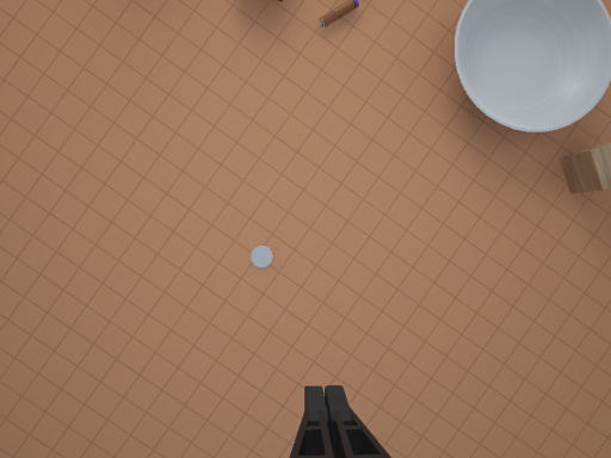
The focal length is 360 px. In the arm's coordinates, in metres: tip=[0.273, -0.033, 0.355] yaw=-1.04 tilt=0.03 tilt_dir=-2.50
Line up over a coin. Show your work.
Coin: pixel (261, 255)
Spot straight below the gripper: (302, 278)
Error right in the image ≈ -0.043 m
Error up in the image ≈ 0.025 m
Image right, in the arm's axes = (cos(yaw), sin(yaw)) = (cos(-1.04), sin(-1.04)) = (0.506, -0.862)
Image up, in the arm's axes = (-sin(yaw), cos(yaw)) = (0.862, 0.506)
Move = error right · image right + error up · image up = -0.043 · (0.506, -0.862) + 0.025 · (0.862, 0.506) = (0.000, 0.050) m
Goal = tip + move = (0.273, -0.033) + (0.000, 0.050) = (0.273, 0.017) m
Distance to move = √(0.000² + 0.050²) = 0.050 m
Lined up to begin with (within 0.02 m)? 0.050 ≥ 0.02, so no
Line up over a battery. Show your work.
Battery: pixel (338, 12)
Spot straight below the gripper: (302, 278)
Error right in the image ≈ 0.035 m
Error up in the image ≈ 0.280 m
Image right, in the arm's axes = (cos(yaw), sin(yaw)) = (cos(-1.04), sin(-1.04)) = (0.506, -0.862)
Image up, in the arm's axes = (-sin(yaw), cos(yaw)) = (0.862, 0.506)
Move = error right · image right + error up · image up = 0.035 · (0.506, -0.862) + 0.280 · (0.862, 0.506) = (0.259, 0.112) m
Goal = tip + move = (0.273, -0.033) + (0.259, 0.112) = (0.532, 0.079) m
Distance to move = √(0.259² + 0.112²) = 0.282 m
Lined up to begin with (within 0.02 m)? 0.282 ≥ 0.02, so no
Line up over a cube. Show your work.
Cube: pixel (588, 168)
Spot straight below the gripper: (302, 278)
Error right in the image ≈ 0.288 m
Error up in the image ≈ 0.116 m
Image right, in the arm's axes = (cos(yaw), sin(yaw)) = (cos(-1.04), sin(-1.04)) = (0.506, -0.862)
Image up, in the arm's axes = (-sin(yaw), cos(yaw)) = (0.862, 0.506)
Move = error right · image right + error up · image up = 0.288 · (0.506, -0.862) + 0.116 · (0.862, 0.506) = (0.246, -0.190) m
Goal = tip + move = (0.273, -0.033) + (0.246, -0.190) = (0.519, -0.223) m
Distance to move = √(0.246² + (-0.190)²) = 0.311 m
Lined up to begin with (within 0.02 m)? 0.311 ≥ 0.02, so no
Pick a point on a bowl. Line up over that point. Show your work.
Bowl: pixel (534, 60)
Spot straight below the gripper: (302, 278)
Error right in the image ≈ 0.249 m
Error up in the image ≈ 0.237 m
Image right, in the arm's axes = (cos(yaw), sin(yaw)) = (cos(-1.04), sin(-1.04)) = (0.506, -0.862)
Image up, in the arm's axes = (-sin(yaw), cos(yaw)) = (0.862, 0.506)
Move = error right · image right + error up · image up = 0.249 · (0.506, -0.862) + 0.237 · (0.862, 0.506) = (0.330, -0.095) m
Goal = tip + move = (0.273, -0.033) + (0.330, -0.095) = (0.603, -0.128) m
Distance to move = √(0.330² + (-0.095)²) = 0.343 m
Lined up to begin with (within 0.02 m)? 0.343 ≥ 0.02, so no
